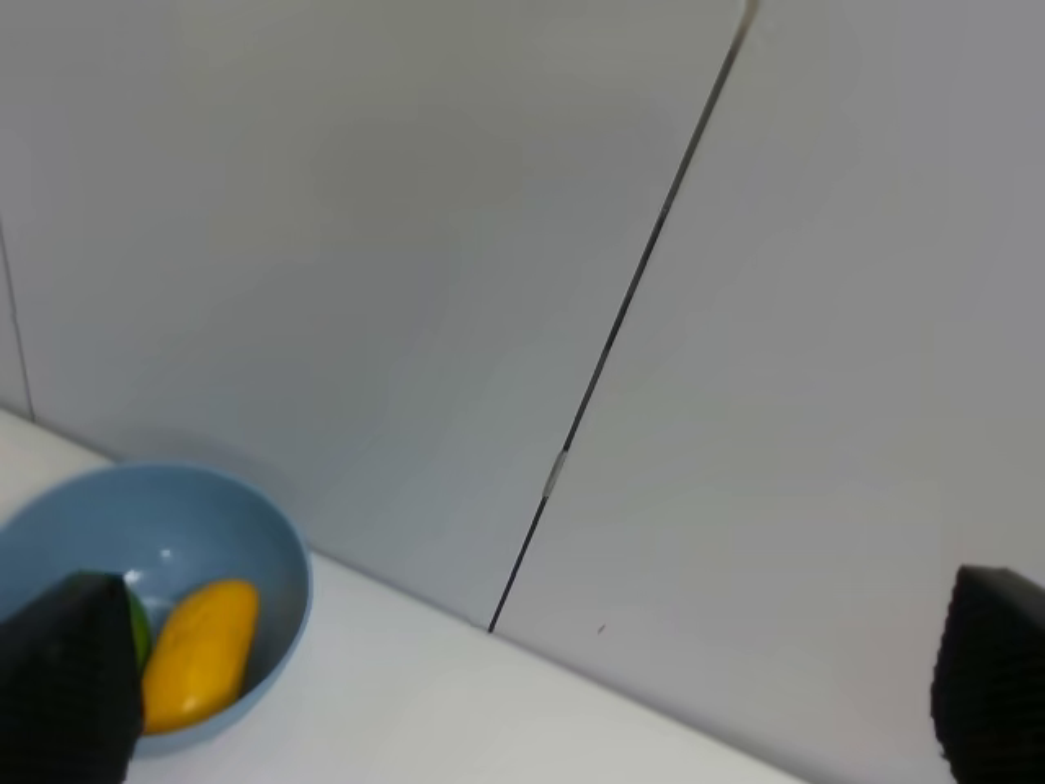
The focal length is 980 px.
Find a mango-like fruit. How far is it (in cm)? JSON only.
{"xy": [201, 655], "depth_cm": 61.0}
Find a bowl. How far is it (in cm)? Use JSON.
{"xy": [165, 520], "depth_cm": 69.1}
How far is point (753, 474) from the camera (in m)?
0.56
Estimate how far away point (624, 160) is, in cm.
45.7
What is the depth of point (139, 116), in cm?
54.7
